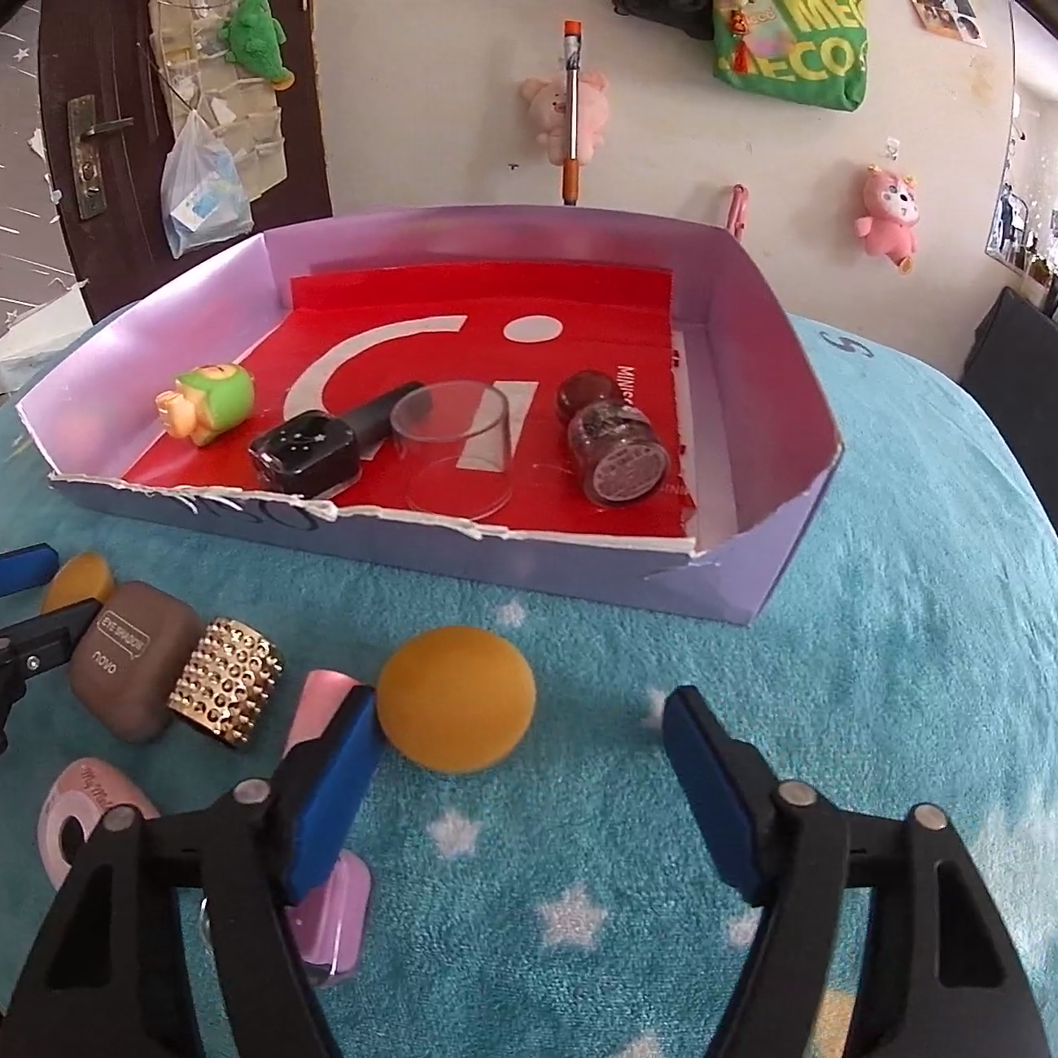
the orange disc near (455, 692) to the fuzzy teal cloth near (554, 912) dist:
57 mm.
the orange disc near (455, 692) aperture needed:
36 mm.
